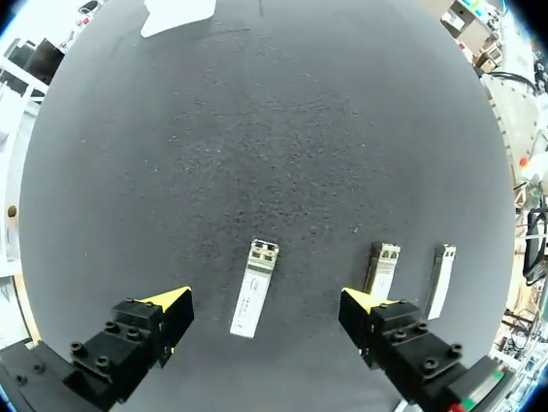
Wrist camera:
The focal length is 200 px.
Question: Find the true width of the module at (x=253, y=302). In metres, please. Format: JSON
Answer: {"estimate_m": 0.014}

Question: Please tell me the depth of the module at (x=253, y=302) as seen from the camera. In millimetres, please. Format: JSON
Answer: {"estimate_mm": 102}

